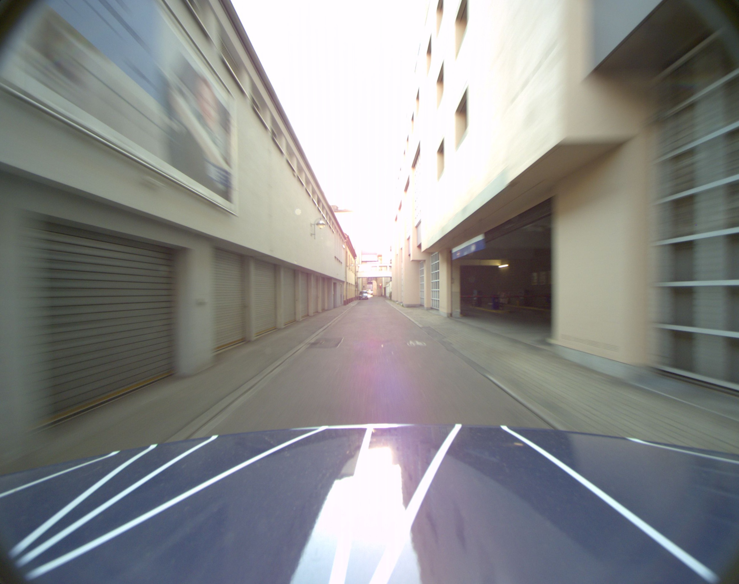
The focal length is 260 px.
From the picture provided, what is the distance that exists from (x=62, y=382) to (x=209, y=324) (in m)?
2.30

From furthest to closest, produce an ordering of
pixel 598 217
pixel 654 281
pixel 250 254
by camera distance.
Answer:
pixel 250 254 → pixel 598 217 → pixel 654 281

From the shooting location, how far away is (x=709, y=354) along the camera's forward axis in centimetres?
317

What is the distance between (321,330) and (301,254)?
3425 mm

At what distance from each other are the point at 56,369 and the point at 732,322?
7873 mm

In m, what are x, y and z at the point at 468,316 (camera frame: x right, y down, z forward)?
(5.43, 1.21, 14.40)

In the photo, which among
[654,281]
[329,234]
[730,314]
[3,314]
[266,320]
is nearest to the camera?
[3,314]

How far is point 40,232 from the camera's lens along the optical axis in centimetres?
261

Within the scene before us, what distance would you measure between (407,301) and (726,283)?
19940 millimetres

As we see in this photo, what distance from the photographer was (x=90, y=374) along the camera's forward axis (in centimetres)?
337

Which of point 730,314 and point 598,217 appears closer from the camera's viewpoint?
point 730,314

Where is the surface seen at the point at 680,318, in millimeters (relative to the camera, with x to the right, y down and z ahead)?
(4263, 326, 3570)

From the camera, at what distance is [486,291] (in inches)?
999

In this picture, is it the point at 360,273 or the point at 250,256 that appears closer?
the point at 250,256

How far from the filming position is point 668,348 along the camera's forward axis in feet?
12.1

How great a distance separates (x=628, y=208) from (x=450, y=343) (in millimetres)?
4948

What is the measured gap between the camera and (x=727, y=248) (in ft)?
9.95

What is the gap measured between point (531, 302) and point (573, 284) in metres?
16.1

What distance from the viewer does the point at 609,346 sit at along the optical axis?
4140 millimetres

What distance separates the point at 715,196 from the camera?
10.1 feet

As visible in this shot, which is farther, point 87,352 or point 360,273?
point 360,273

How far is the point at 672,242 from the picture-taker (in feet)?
12.0

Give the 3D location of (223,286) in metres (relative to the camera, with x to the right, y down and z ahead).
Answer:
(-3.88, -0.22, 6.85)
